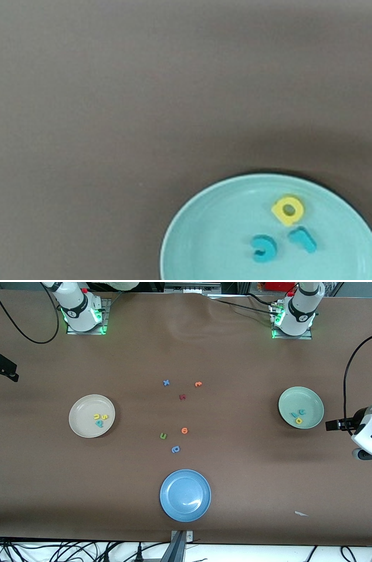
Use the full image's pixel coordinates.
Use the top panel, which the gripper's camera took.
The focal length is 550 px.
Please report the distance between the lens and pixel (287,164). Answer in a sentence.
The camera is separated from pixel (287,164) by 467 mm.

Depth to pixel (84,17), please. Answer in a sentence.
The estimated depth of pixel (84,17) from the camera is 467 mm.

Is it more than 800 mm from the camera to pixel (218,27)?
nope

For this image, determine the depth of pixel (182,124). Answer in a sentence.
The estimated depth of pixel (182,124) from the camera is 478 mm.

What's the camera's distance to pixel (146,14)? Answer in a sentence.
Pixel (146,14) has a depth from the camera of 452 mm.

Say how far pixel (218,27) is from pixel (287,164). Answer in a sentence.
The distance separating pixel (218,27) and pixel (287,164) is roughly 129 mm.

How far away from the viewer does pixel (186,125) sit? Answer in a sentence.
From where the picture was taken, pixel (186,125) is about 478 mm away.

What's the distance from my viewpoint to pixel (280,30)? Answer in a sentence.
The estimated depth of pixel (280,30) from the camera is 429 mm.

